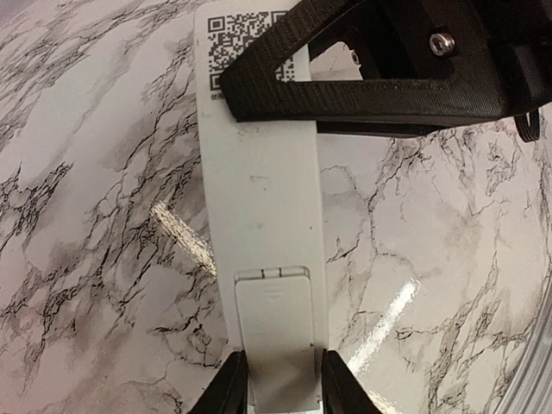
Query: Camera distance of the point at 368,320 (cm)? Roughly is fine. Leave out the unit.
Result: 17
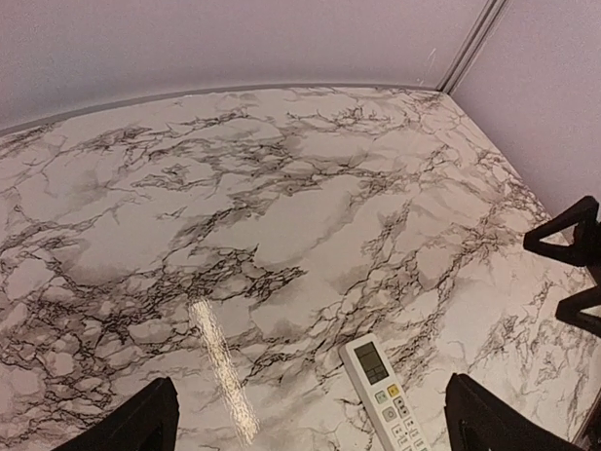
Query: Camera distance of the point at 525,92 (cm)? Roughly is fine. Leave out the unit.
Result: 57
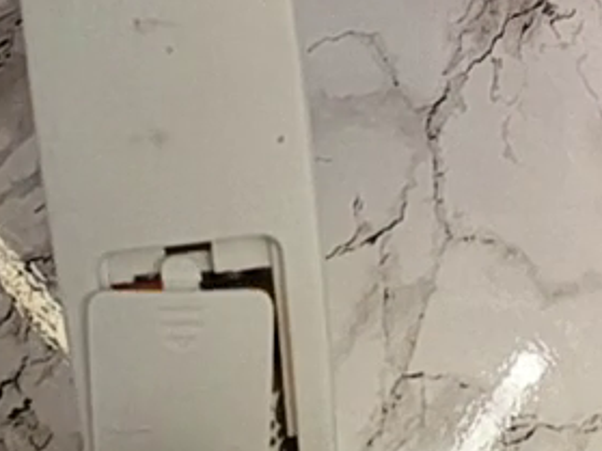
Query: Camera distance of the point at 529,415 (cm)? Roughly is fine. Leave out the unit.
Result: 20
